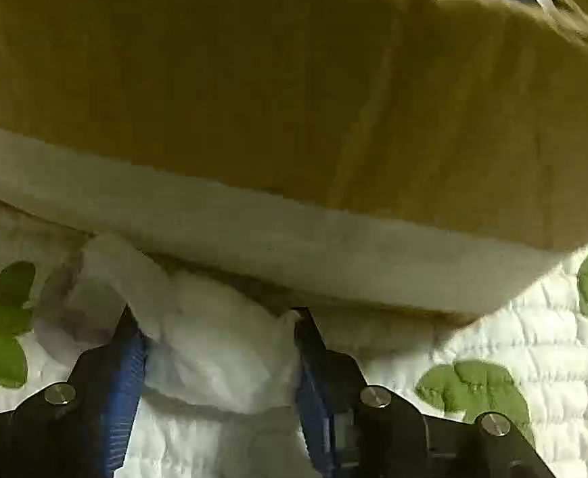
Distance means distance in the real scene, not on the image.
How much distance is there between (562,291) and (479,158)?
0.381 ft

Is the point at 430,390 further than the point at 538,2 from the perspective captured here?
Yes

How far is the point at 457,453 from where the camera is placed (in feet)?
0.24

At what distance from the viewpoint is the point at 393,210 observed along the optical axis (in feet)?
0.24

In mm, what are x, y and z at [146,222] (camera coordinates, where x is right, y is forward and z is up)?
(-35, 94, 4)

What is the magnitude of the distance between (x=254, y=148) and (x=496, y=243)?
0.05 meters

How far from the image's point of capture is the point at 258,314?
108 millimetres

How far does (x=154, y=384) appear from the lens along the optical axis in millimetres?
103

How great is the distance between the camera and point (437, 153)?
0.06 metres

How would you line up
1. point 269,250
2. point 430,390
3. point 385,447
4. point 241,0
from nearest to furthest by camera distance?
point 241,0, point 385,447, point 269,250, point 430,390

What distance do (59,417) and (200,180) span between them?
0.05m

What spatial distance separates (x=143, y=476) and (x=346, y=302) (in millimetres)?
78

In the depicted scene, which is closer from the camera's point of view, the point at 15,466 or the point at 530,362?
the point at 15,466

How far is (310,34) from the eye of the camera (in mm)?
47

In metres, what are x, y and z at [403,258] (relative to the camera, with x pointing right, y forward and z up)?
(0.024, 0.089, -0.004)

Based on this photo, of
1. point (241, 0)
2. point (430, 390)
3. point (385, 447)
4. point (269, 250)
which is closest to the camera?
point (241, 0)

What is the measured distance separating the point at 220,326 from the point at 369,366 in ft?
0.16

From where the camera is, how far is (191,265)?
0.11 m

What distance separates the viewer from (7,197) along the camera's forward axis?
0.357 feet

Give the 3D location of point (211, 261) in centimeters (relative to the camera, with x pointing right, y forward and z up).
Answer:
(-2.1, 10.7, -0.6)

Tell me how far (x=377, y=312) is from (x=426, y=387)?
0.03 meters

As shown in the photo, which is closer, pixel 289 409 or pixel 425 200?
pixel 425 200

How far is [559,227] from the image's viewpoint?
7.2cm
